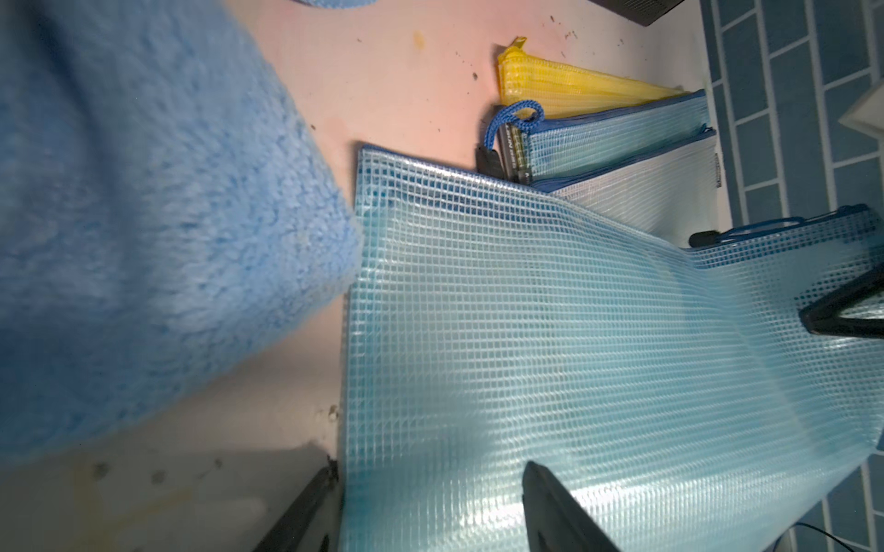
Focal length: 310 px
**Which object has the smaller distance to the gripper's fingertips, the document bag near (551, 334) or the blue-edged pouch near (618, 139)?**
document bag

**Judging by the photo, are the gripper fingertips left of the yellow pouch near (574, 90) or right of it?**
left

**in the photo, does the yellow pouch near (574, 90) have to go down or up to get to the document bag near (551, 334)?**
down

